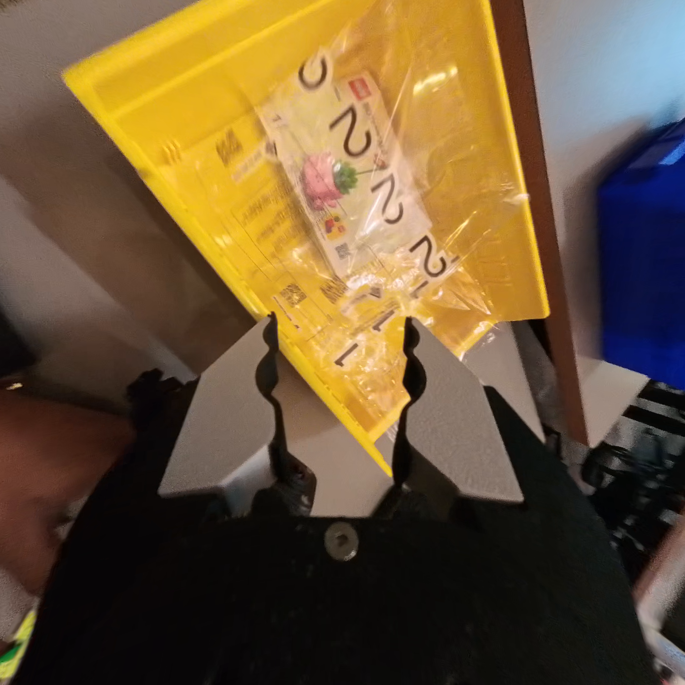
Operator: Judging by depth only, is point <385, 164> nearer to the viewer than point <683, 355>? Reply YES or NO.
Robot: YES
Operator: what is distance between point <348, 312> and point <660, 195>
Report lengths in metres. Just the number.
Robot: 0.324
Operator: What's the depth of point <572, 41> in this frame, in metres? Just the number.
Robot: 0.249
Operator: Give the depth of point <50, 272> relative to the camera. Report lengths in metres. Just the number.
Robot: 0.186
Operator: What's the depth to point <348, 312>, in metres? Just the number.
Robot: 0.265
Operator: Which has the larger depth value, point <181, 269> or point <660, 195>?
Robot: point <660, 195>
